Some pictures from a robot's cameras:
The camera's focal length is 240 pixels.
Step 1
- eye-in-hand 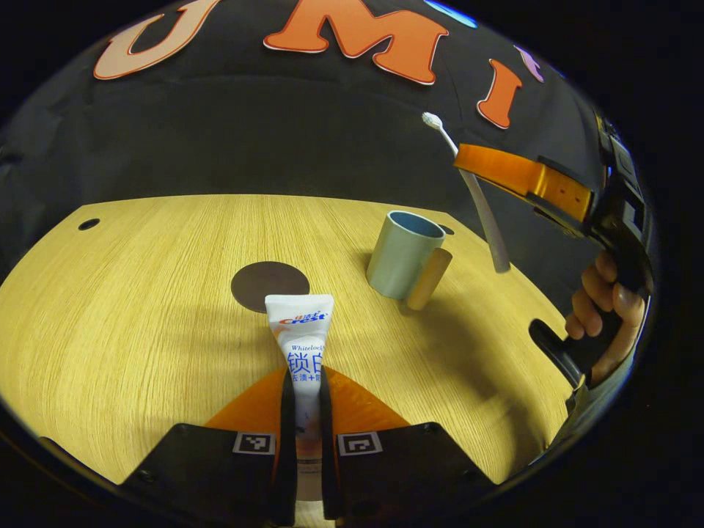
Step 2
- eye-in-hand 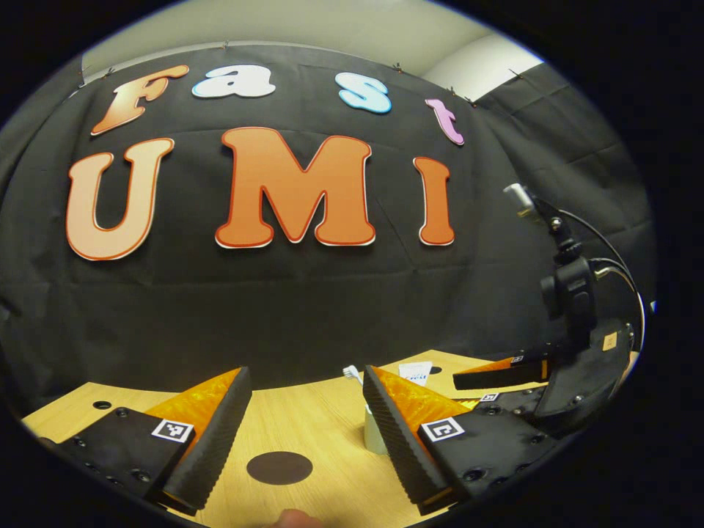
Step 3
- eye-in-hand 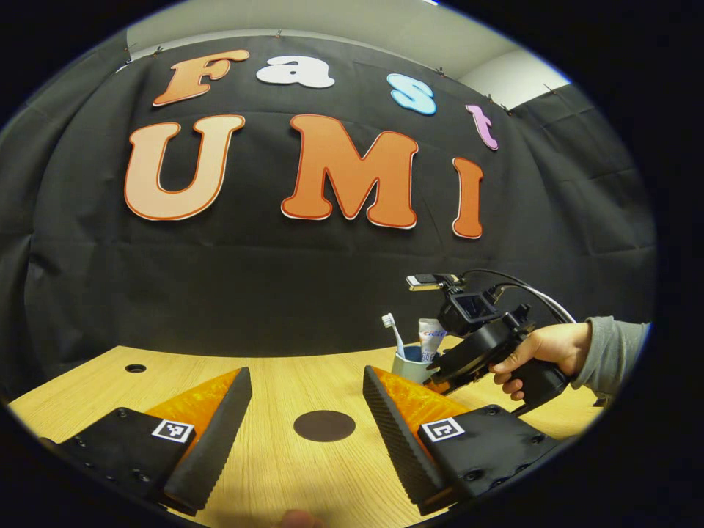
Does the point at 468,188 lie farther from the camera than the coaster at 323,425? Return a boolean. true
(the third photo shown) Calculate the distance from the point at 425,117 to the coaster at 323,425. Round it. about 105 centimetres
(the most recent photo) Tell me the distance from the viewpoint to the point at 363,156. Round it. about 58 centimetres
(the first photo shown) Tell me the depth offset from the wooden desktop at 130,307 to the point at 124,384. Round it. about -7 centimetres
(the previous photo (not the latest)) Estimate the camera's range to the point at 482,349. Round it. about 87 centimetres
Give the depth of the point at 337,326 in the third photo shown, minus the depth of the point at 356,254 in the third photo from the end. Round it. 22 centimetres
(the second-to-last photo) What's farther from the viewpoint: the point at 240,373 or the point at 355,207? the point at 355,207
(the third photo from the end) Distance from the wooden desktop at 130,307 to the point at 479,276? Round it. about 63 centimetres
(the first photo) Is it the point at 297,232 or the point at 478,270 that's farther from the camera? the point at 478,270
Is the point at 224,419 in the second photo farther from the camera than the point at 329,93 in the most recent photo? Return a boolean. false
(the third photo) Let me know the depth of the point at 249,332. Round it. about 53 centimetres
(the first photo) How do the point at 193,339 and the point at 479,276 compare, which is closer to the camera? the point at 193,339
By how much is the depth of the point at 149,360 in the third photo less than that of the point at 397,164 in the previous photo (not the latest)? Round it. 26 centimetres
